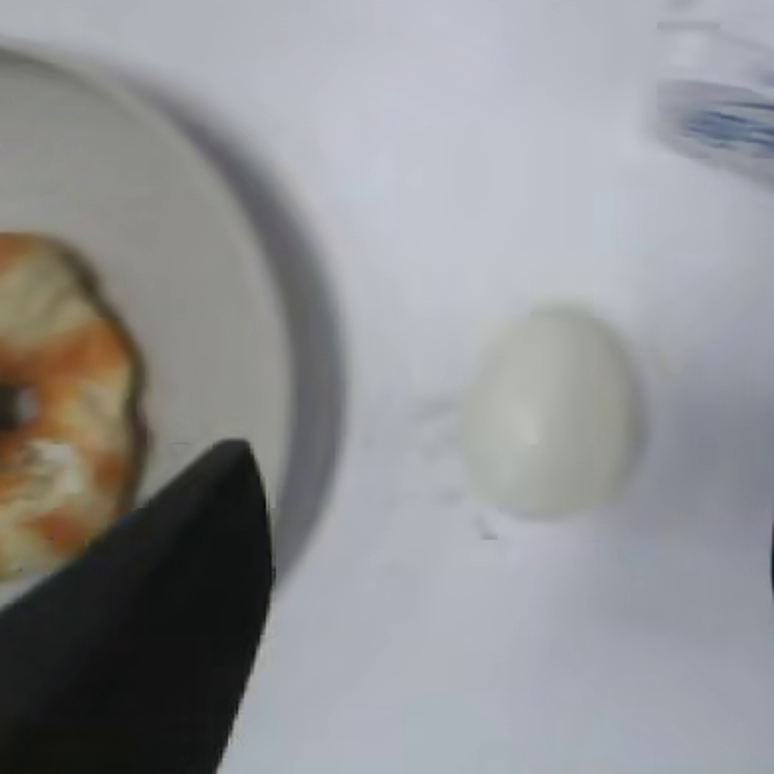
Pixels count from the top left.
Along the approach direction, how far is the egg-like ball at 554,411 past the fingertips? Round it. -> Around 0.17 metres forward.
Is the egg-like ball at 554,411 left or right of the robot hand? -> My answer: right.
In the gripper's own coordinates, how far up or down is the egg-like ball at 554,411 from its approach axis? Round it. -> It's 0.08 metres down in the gripper's frame.
